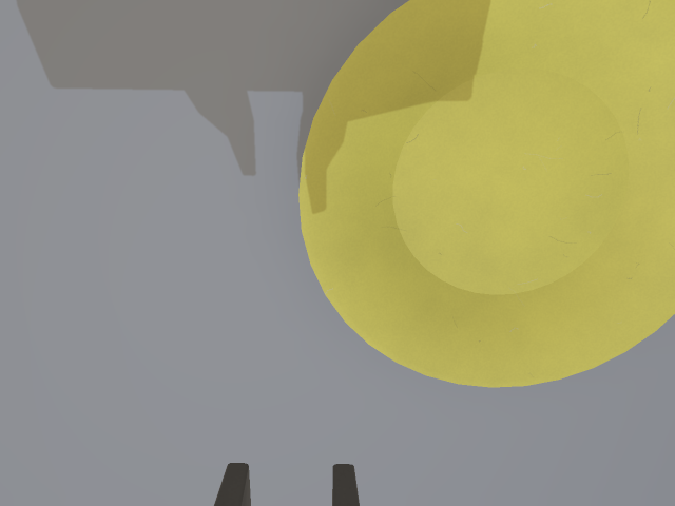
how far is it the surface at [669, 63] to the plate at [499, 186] 0.067 metres
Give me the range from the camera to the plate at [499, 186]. 0.224 metres
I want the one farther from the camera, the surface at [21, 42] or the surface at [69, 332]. the surface at [69, 332]
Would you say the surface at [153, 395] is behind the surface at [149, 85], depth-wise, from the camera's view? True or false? true
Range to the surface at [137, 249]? 0.238 metres
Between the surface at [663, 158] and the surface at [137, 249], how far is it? 0.199 metres
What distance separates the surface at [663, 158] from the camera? 0.214 metres
